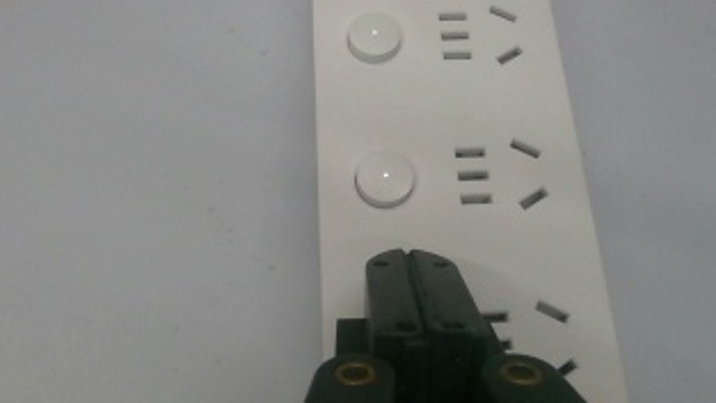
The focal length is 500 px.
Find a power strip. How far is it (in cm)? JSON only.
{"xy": [451, 175], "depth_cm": 12.8}
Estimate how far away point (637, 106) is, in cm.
17.1
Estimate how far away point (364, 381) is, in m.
0.068
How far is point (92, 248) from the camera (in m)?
0.154
